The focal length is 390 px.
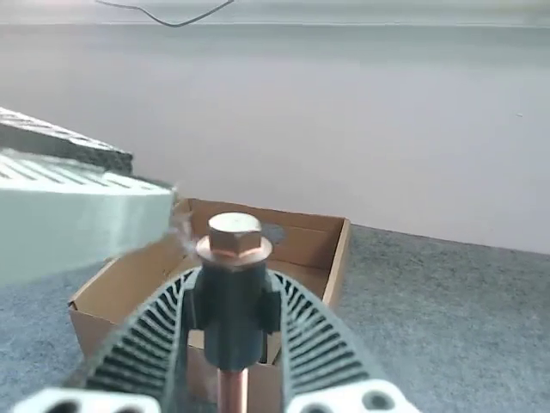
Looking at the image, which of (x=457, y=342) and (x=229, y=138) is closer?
(x=457, y=342)

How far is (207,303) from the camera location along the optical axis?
110 millimetres

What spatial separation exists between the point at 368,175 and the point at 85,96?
0.423 m

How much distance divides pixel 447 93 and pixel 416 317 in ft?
0.751

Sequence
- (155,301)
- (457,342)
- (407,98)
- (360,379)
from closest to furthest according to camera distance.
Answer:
1. (360,379)
2. (155,301)
3. (457,342)
4. (407,98)

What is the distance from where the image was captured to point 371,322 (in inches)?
14.38

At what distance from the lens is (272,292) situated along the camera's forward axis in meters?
0.110

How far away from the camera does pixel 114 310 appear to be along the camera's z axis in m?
0.352

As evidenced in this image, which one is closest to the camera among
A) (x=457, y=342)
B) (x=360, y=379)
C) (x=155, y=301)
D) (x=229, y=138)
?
(x=360, y=379)

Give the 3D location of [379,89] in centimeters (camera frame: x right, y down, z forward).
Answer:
(10.6, -12.8, 42.4)

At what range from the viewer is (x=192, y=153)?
552 millimetres

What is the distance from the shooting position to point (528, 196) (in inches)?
16.69

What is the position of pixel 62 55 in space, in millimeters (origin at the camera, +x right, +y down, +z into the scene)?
(-311, -214, 549)

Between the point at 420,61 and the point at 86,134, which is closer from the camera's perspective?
the point at 420,61

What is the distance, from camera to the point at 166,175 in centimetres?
59.0

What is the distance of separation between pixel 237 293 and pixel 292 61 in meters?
0.386

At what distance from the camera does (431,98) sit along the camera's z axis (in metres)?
0.411

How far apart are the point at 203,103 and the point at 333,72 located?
0.585ft

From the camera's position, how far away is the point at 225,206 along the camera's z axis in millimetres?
442

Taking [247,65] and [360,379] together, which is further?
[247,65]

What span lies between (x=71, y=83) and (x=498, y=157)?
572 mm

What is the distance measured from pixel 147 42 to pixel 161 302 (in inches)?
18.66

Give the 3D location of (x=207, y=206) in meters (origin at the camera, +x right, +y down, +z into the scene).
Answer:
(-0.087, 0.000, 0.450)
